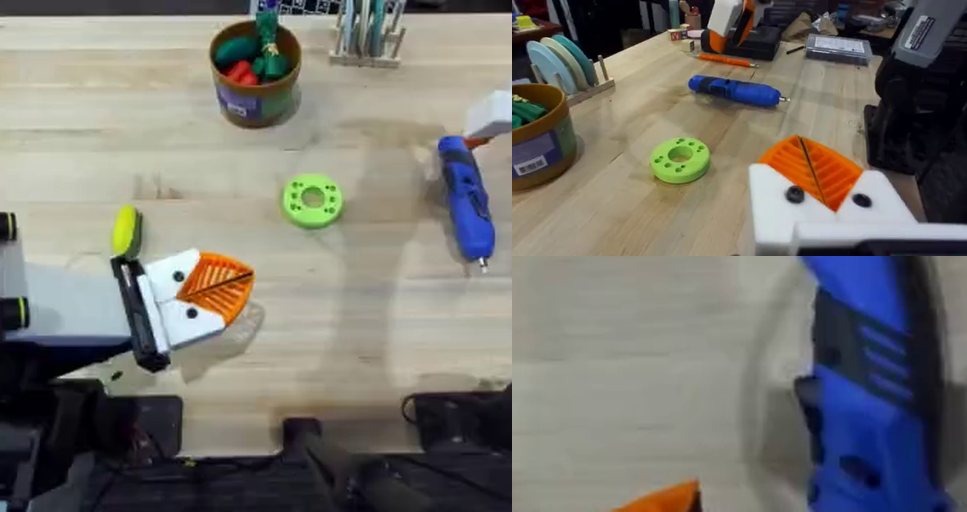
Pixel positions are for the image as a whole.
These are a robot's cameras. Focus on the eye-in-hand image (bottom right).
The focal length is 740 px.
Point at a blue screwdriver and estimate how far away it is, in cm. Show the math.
Position in the image: (870, 504)
Edges: (810, 484), (941, 478)
Size in the image = sqrt((941 - 810)^2 + (484 - 478)^2) = 131 px
Physical size: about 5.0 cm
Distance from the camera = focal length * physical size / size in the image = 740 * 5.0 / 131 = 28.2 cm
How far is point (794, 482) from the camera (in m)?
0.317
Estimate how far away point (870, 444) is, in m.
0.269
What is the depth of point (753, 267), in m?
0.297
